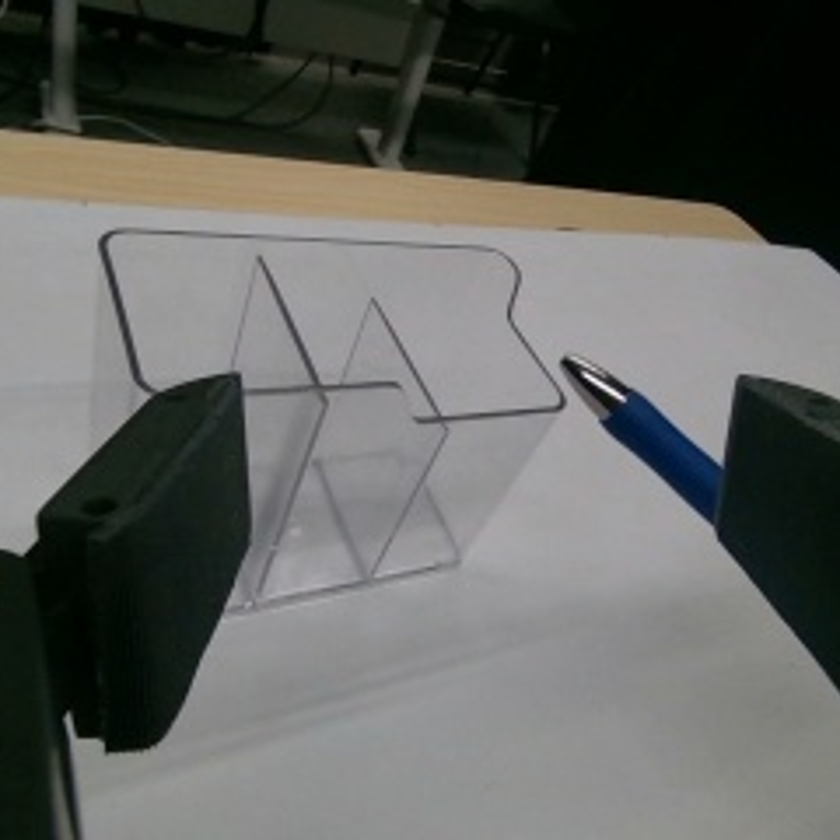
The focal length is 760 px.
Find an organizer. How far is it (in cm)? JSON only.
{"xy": [379, 516], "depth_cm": 23.4}
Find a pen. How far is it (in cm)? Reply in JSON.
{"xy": [635, 425], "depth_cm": 17.4}
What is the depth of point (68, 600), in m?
0.07
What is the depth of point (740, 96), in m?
1.27
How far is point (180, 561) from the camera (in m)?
0.08
